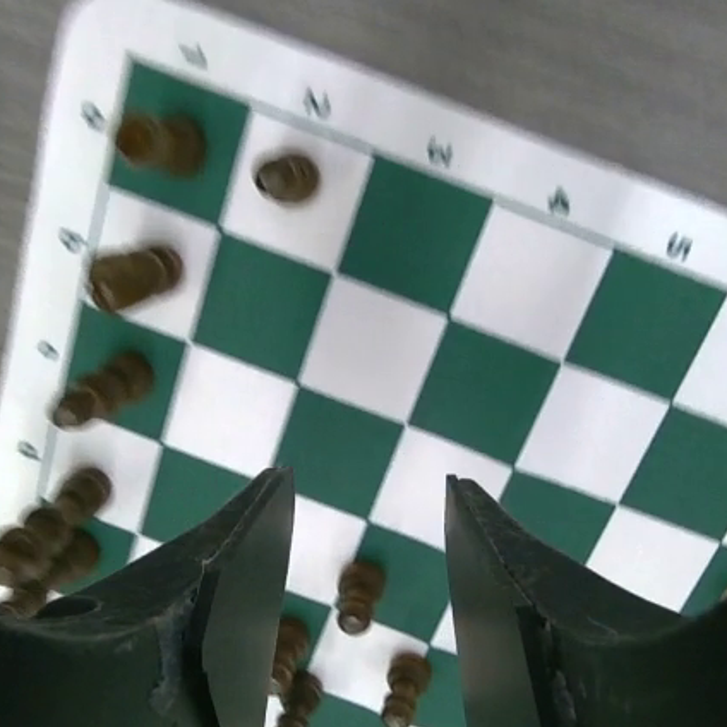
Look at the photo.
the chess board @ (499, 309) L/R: right
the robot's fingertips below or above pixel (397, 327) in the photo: below
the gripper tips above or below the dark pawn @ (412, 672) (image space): above
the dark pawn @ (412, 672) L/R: right
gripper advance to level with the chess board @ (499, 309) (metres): 0.07
